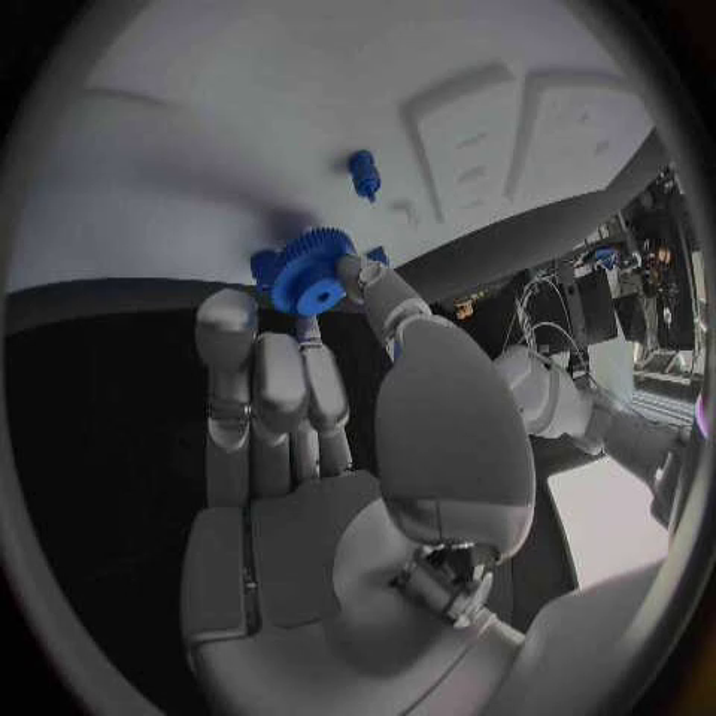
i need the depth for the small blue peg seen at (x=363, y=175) About 8.2 centimeters.
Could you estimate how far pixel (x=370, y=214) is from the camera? That's 13.2 centimeters.
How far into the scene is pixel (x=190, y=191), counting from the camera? Somewhere near 6.4 centimeters.
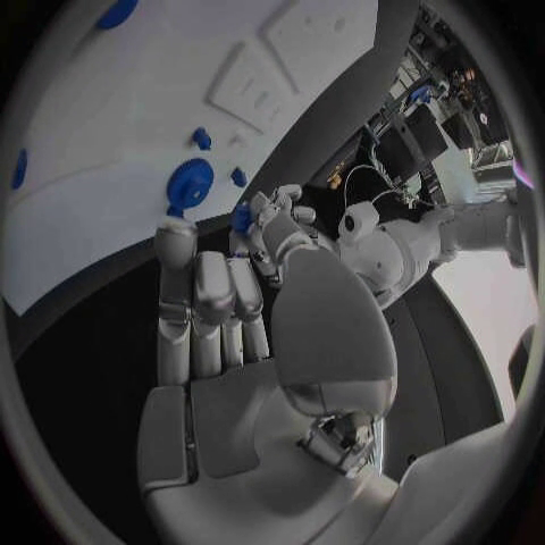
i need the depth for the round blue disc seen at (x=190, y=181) About 14.7 centimeters.
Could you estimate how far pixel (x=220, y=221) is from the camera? That's 35.3 centimeters.
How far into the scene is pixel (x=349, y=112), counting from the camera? Somewhere near 28.4 centimeters.
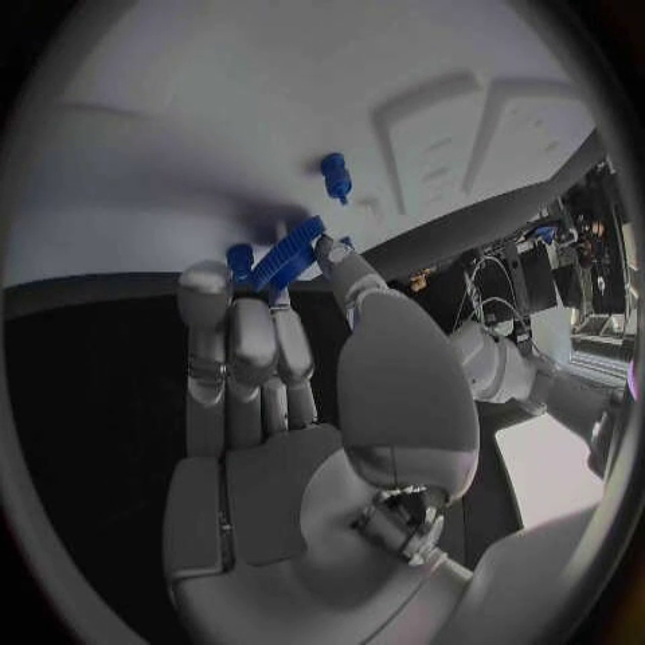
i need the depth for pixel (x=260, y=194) About 9.1 centimeters.
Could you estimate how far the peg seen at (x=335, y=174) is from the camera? That's 7.9 centimeters.
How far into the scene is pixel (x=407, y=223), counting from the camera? Somewhere near 18.2 centimeters.
